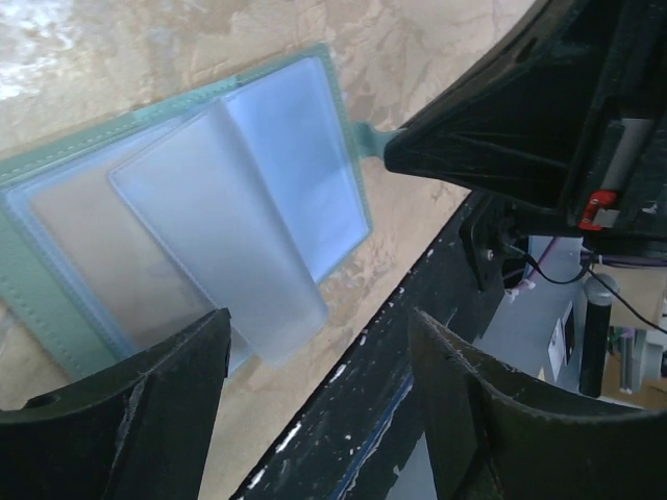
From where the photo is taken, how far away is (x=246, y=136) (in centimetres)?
16.4

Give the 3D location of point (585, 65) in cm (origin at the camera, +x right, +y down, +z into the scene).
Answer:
(7.5, -5.8, 12.4)

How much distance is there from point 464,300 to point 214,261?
239 mm

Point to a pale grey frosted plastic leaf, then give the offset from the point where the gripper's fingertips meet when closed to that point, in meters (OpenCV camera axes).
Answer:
(214, 234), offset (-0.040, -0.032, 0.007)

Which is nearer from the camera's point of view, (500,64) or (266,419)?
(500,64)

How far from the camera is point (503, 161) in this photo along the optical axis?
169mm

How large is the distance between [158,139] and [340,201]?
9.8cm

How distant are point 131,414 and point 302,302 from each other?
0.12 m

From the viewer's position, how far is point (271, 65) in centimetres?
17.4

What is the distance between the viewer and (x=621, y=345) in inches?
49.01

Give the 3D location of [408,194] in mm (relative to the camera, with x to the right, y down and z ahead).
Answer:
(45, -39, 269)

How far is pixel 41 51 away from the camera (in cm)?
11.5

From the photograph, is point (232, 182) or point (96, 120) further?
point (232, 182)

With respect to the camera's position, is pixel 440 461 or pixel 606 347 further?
pixel 606 347

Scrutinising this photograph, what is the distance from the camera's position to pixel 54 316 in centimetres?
12.3

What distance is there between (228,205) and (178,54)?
5.7 cm

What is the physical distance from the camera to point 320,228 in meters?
0.20

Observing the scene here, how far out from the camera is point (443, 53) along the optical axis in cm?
28.7
